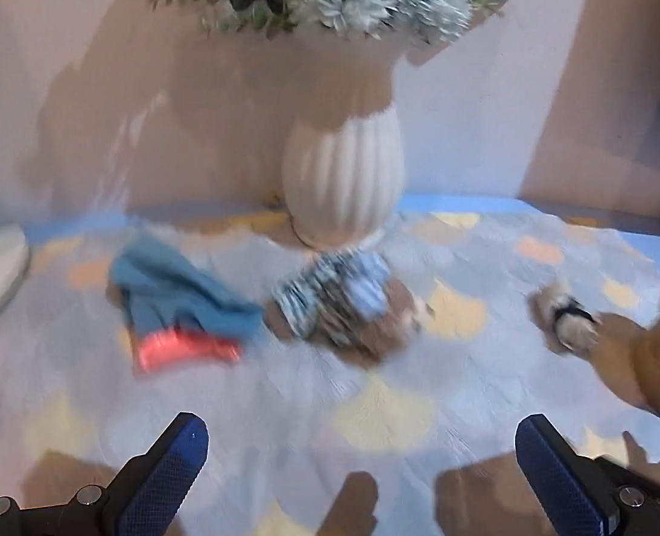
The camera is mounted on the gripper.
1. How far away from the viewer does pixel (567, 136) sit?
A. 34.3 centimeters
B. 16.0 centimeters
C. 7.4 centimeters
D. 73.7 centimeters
A
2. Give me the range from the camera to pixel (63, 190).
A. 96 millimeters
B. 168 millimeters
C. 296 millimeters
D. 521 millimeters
C
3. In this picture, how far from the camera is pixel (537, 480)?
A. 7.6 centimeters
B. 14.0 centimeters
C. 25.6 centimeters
A
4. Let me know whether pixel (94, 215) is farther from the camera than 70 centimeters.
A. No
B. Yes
A
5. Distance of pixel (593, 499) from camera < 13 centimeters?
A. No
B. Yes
B
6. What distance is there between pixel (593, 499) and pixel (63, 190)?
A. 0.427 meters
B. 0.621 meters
A
